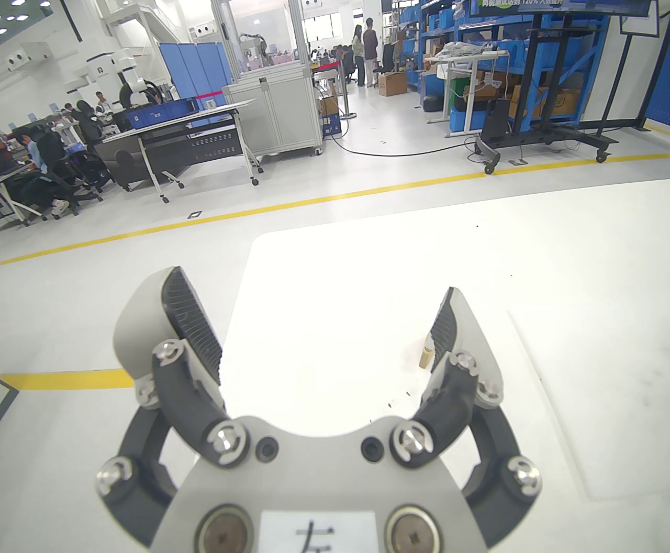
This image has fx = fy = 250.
What's the z-distance of the spot at pixel <386, 108> from the camera? In centimeters, please. Answer: 392 cm
distance the spot at pixel <110, 337> and the spot at pixel <386, 108>
In centimeters, please. Answer: 455 cm
Depth to the spot at pixel <84, 88>, please. In centimeters, please. Answer: 290 cm
How much more depth does the spot at pixel <170, 180> have than the spot at pixel <126, 241>? In centimeters, please. Answer: 101 cm
What distance separates the spot at pixel <108, 240> from the camera? In centimeters, please. Answer: 229 cm
Estimate depth: the spot at pixel <110, 337>. In centimeters, please. Answer: 139 cm
Depth to the spot at pixel <289, 363>, please. In centimeters, please. Answer: 31 cm
